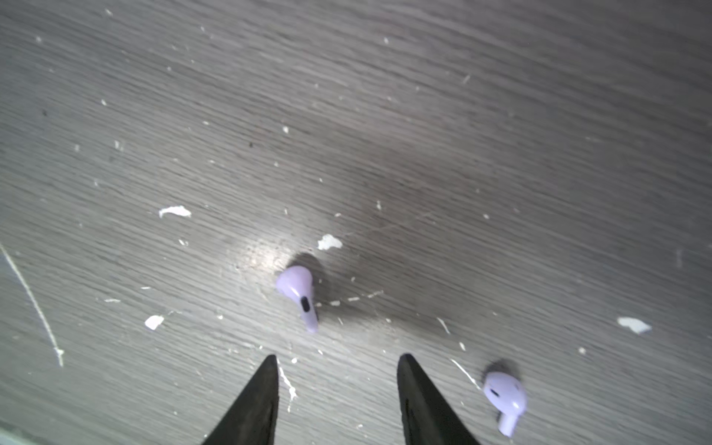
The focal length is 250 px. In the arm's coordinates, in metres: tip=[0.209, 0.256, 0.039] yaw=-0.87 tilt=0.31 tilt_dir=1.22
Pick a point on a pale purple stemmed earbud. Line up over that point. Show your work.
Pale purple stemmed earbud: at (299, 294)
Spot straight below the gripper: (346, 323)
Error right in the image ≈ -0.019 m
Error up in the image ≈ 0.019 m
Image right, in the arm's axes = (cos(yaw), sin(yaw)) = (cos(-0.87), sin(-0.87)) = (0.645, -0.764)
Image up, in the arm's axes = (-sin(yaw), cos(yaw)) = (0.764, 0.645)
Move = error right × image right + error up × image up = -0.019 × (0.645, -0.764) + 0.019 × (0.764, 0.645) = (0.002, 0.027) m
Target = tip + move = (0.209, 0.256) + (0.002, 0.027) = (0.211, 0.283) m
Length of the move = √(0.002² + 0.027²) = 0.027 m
Lined up already (within 0.02 m)? 0.027 ≥ 0.02, so no
